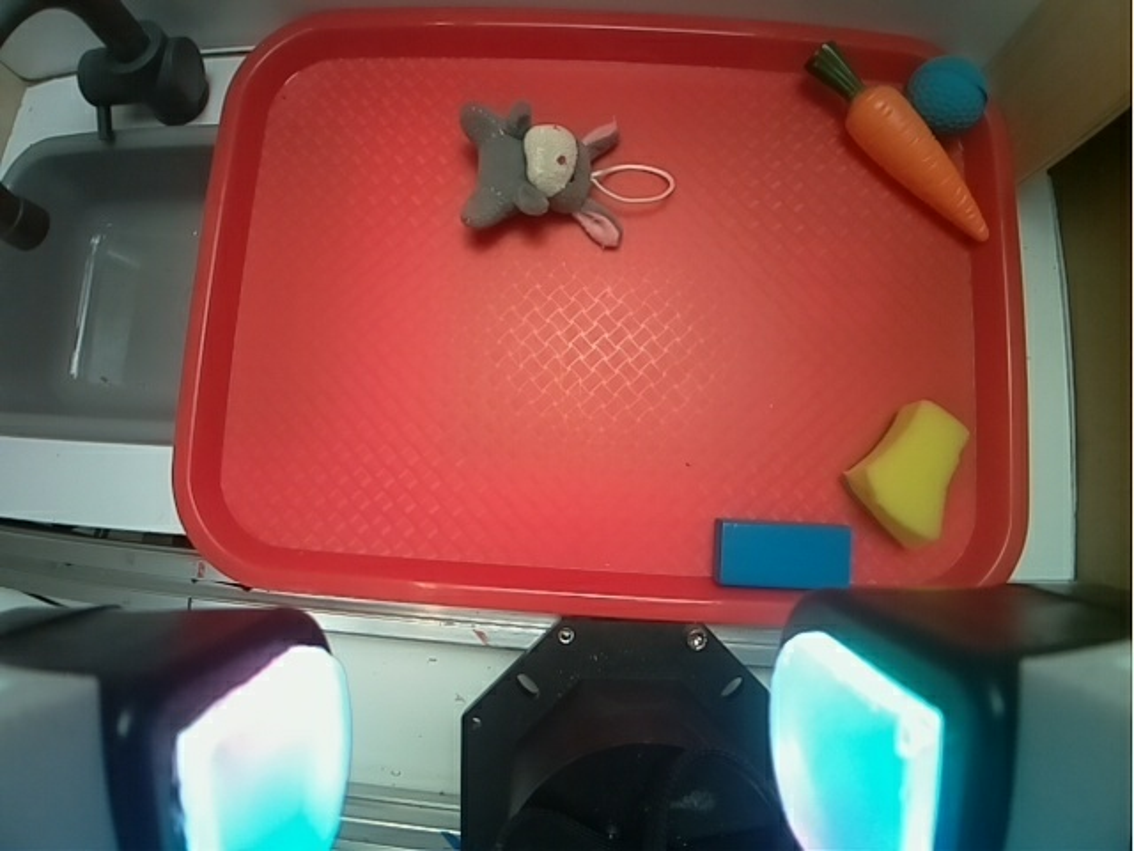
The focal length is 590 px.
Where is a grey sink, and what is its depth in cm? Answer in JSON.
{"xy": [100, 284], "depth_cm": 34.6}
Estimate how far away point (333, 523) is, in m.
0.308
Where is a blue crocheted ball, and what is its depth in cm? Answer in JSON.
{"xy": [950, 93], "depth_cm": 28.1}
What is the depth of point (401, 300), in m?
0.317
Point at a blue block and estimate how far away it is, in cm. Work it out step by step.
Position in the image: (780, 552)
Endpoints: (717, 553), (851, 559)
Size in the image = √((851 - 717)² + (559 - 553)²) = 134 px
True size ≈ 6.8 cm
Depth = focal length · true size / size in the image = 590 · 6.8 / 134 = 29.9 cm
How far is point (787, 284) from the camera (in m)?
0.310
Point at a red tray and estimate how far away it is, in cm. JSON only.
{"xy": [204, 357], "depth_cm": 31.1}
